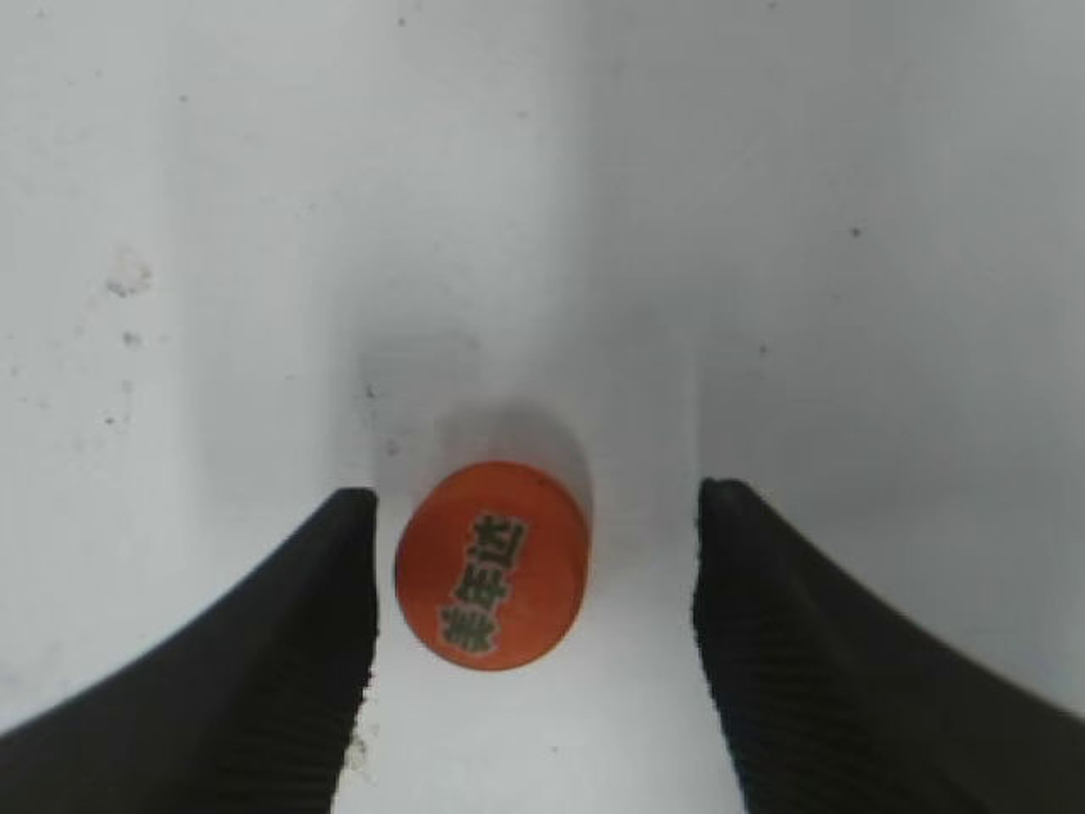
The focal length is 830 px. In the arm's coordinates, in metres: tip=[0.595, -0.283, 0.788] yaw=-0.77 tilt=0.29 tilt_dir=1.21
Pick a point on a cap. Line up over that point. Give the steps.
Cap: pixel (492, 585)
Where the gripper would land: (538, 550)
Error right in the image ≈ -0.006 m
Error up in the image ≈ -0.004 m
Image right, in the arm's axes = (cos(yaw), sin(yaw)) = (cos(-0.77), sin(-0.77)) = (0.718, -0.696)
Image up, in the arm's axes = (-sin(yaw), cos(yaw)) = (0.696, 0.718)
Move = error right × image right + error up × image up = -0.006 × (0.718, -0.696) + (-0.004) × (0.696, 0.718) = (-0.007, 0.001) m
Goal = tip + move = (0.595, -0.283) + (-0.007, 0.001) = (0.588, -0.282) m
Distance to move = √((-0.007)² + 0.001²) = 0.007 m
Already lined up (within 0.02 m)? 0.007 < 0.02, so yes
